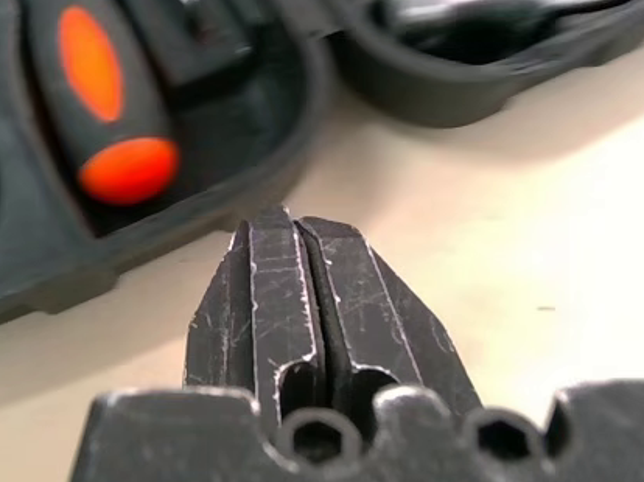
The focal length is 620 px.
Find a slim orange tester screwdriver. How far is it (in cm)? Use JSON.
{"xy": [98, 87], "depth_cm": 14.7}
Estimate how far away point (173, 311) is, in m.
0.147
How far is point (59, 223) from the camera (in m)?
0.133
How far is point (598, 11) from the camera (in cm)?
15.5
